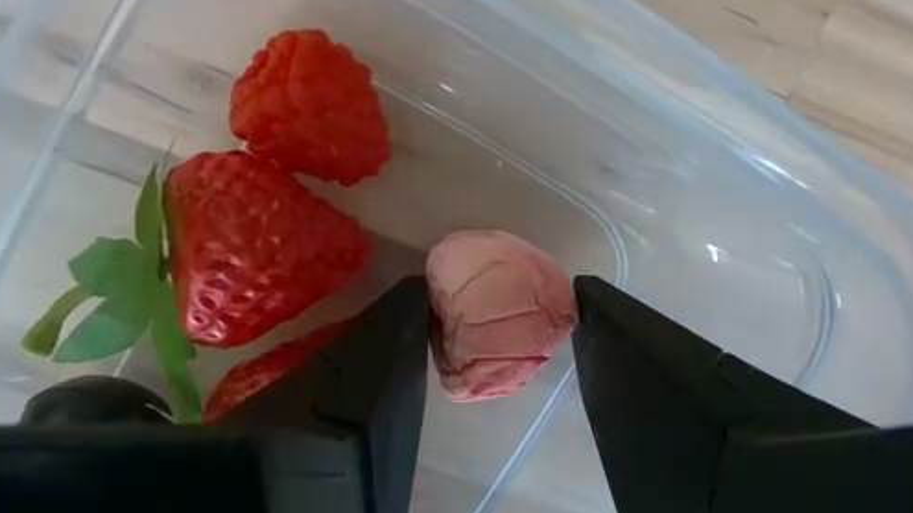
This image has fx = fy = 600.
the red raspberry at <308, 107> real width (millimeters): 28
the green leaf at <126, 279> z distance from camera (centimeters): 11.7
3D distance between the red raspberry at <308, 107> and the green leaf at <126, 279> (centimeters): 5.4
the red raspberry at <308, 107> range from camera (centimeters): 9.9
